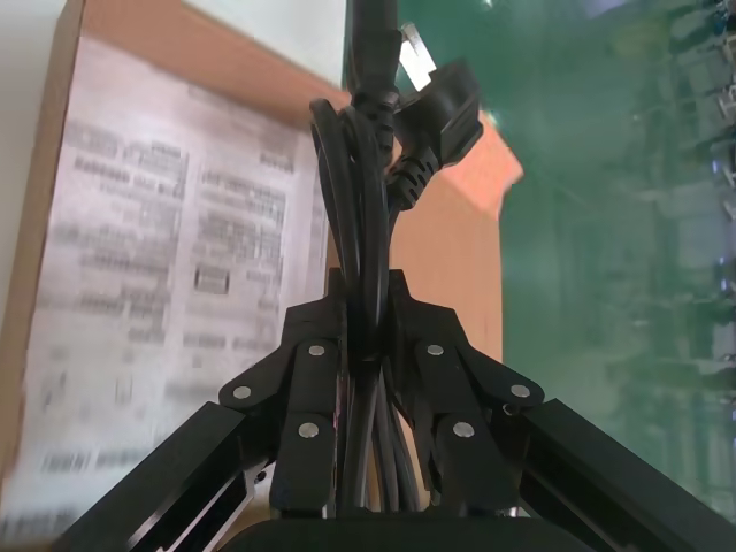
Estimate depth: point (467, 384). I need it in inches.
3.9 in

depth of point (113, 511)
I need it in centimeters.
7.2 cm

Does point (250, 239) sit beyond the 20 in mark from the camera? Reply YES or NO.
NO

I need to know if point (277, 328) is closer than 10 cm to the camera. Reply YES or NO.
NO

